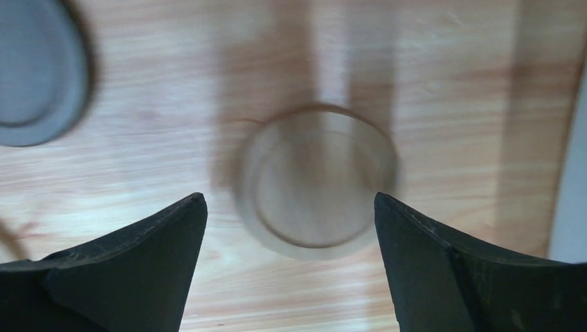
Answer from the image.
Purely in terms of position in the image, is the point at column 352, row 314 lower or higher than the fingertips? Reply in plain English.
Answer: The point at column 352, row 314 is lower in the image.
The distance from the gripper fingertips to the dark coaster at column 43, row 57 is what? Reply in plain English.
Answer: Measured from the fingertips, the dark coaster at column 43, row 57 is 12.3 centimeters away.
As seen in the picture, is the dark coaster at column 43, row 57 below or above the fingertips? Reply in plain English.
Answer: The dark coaster at column 43, row 57 appears above the fingertips in the picture.
